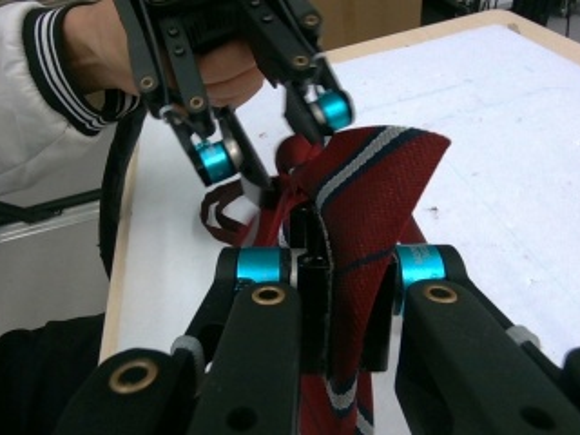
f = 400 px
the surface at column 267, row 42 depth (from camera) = 17.1 cm.
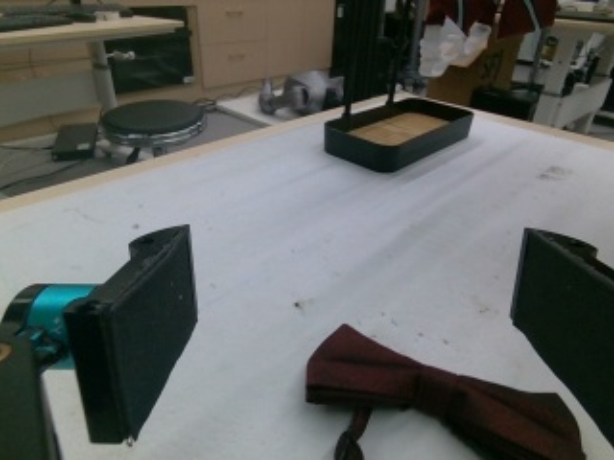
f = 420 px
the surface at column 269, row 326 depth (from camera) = 24.1 cm.
